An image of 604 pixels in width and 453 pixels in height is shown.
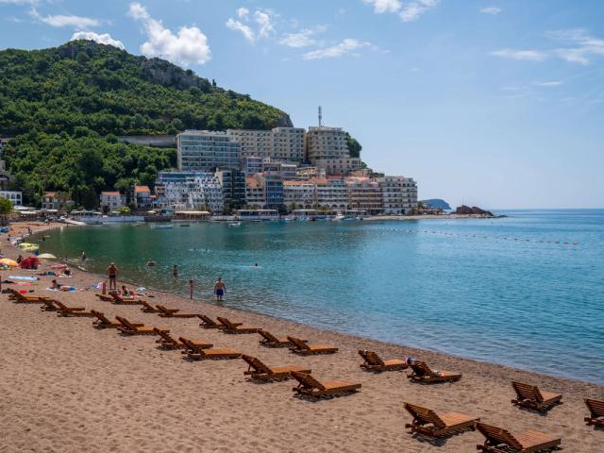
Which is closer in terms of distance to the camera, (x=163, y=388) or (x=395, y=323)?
(x=163, y=388)

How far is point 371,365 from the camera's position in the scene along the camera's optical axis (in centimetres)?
1526

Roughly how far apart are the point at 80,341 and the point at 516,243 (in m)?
71.2

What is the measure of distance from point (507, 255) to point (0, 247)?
5043cm

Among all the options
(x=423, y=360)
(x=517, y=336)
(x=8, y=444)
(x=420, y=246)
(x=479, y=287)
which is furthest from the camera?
(x=420, y=246)

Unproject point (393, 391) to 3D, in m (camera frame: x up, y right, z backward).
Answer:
(-3.90, 2.15, -13.42)

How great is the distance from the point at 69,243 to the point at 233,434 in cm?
6208

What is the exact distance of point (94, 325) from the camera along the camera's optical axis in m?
19.1

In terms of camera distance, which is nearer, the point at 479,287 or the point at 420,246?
the point at 479,287

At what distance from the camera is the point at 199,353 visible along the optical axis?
50.8 feet

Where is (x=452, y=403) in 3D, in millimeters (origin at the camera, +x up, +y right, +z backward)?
(-4010, 3409, -12876)

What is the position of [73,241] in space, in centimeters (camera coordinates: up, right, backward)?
(-181, -2825, -6961)

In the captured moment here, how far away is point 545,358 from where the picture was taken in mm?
18735

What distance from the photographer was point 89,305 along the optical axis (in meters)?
24.3

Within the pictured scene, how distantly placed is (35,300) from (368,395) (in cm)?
1647

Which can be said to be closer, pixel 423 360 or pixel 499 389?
pixel 499 389

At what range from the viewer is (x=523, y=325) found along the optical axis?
2450cm

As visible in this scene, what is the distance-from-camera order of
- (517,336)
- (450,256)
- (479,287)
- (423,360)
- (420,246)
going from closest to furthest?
(423,360)
(517,336)
(479,287)
(450,256)
(420,246)

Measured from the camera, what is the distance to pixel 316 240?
258ft

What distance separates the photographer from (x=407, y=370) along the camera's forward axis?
15.4 meters

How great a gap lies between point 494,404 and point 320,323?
38.4ft

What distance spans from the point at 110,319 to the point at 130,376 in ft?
26.9

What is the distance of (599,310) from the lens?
28.4 metres
